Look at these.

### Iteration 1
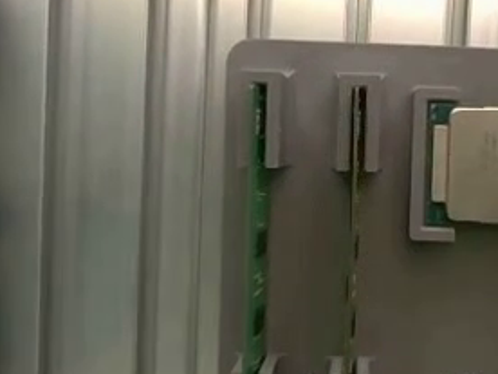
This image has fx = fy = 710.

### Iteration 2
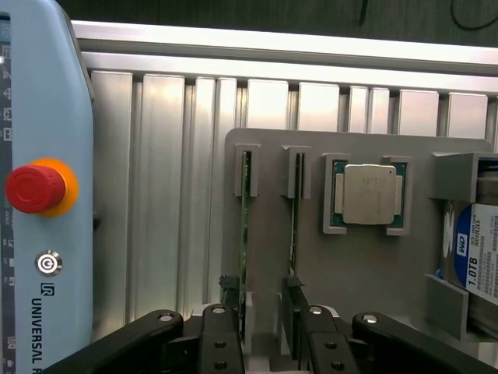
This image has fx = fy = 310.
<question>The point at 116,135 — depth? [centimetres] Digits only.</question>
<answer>23.3</answer>
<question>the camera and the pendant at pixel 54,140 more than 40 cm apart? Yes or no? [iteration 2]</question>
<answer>no</answer>
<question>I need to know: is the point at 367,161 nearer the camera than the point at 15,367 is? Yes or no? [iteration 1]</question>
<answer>yes</answer>
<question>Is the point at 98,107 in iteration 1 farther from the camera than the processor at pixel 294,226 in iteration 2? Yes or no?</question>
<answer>yes</answer>
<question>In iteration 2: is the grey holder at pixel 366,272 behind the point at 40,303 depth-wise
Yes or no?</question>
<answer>yes</answer>
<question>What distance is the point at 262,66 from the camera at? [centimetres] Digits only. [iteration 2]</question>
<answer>23.5</answer>
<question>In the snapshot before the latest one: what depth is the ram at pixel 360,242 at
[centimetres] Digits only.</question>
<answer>27.7</answer>
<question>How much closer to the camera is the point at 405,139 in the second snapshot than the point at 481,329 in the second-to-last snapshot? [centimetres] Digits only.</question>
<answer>3.9</answer>
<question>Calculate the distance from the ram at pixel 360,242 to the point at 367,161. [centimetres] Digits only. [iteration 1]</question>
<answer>4.0</answer>
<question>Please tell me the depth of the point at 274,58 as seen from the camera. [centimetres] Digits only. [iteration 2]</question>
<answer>24.0</answer>
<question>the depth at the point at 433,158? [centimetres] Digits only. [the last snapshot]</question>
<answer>23.4</answer>
